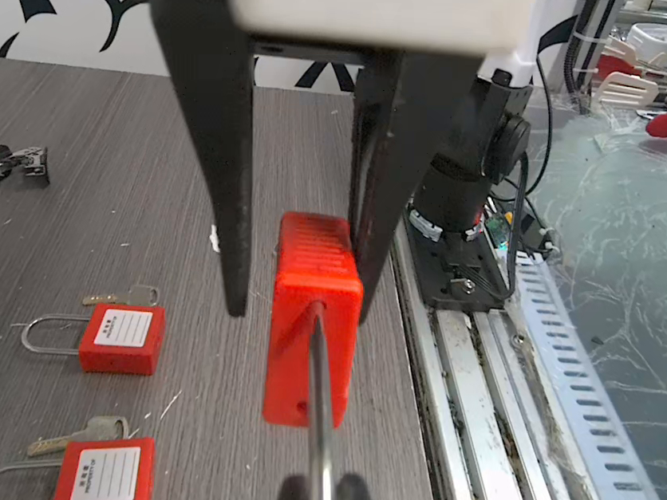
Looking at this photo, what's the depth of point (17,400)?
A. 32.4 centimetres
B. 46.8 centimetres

A

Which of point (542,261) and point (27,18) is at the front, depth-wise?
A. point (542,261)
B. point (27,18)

A

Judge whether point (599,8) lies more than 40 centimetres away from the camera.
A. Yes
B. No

A

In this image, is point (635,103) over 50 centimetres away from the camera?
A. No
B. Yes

B

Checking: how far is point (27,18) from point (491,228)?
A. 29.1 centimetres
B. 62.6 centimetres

B

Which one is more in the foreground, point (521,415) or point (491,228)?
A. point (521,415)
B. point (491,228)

A

